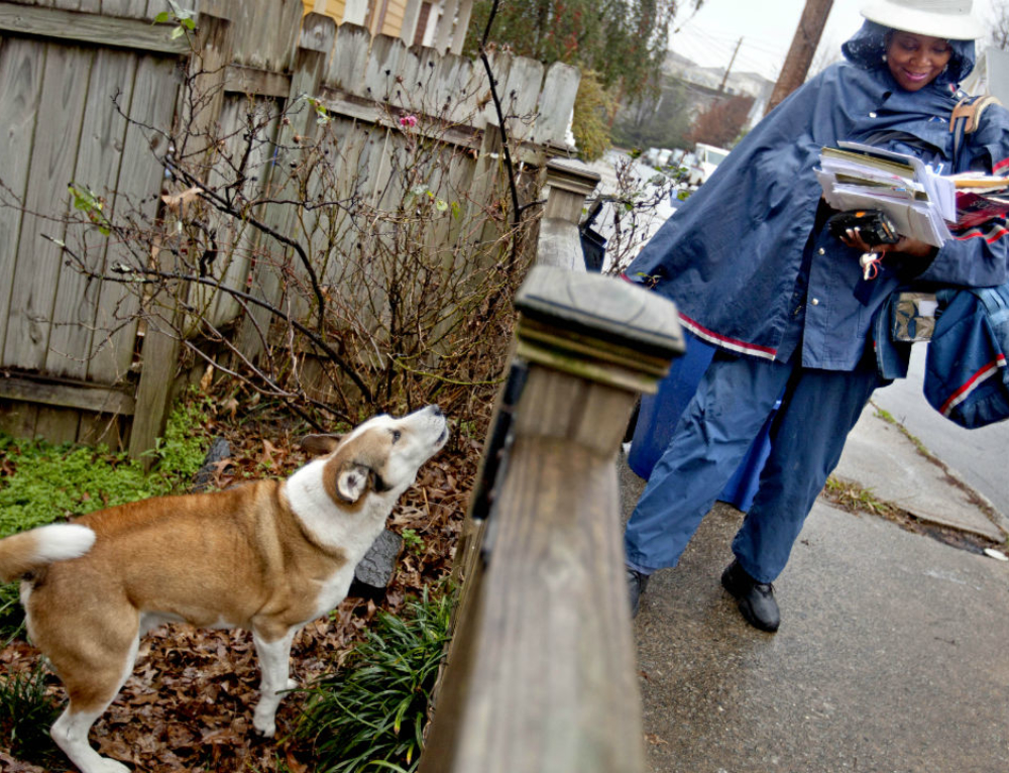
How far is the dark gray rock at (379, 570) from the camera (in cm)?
400.4
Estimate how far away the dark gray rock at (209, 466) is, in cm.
473.0
